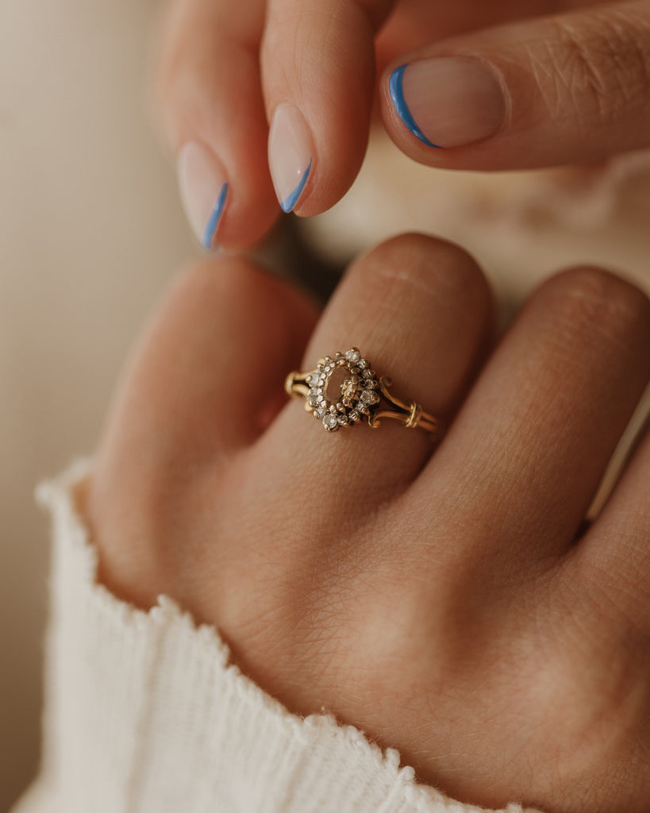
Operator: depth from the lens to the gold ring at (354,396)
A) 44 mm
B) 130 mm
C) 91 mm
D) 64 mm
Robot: B
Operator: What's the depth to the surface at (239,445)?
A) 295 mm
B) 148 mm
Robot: B
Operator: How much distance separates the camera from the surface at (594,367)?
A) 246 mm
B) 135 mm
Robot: B
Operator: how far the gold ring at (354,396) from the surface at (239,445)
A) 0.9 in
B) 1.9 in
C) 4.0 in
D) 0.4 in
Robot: A
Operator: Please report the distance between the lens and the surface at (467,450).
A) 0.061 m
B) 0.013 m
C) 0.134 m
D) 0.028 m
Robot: C
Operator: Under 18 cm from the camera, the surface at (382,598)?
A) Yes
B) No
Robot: A
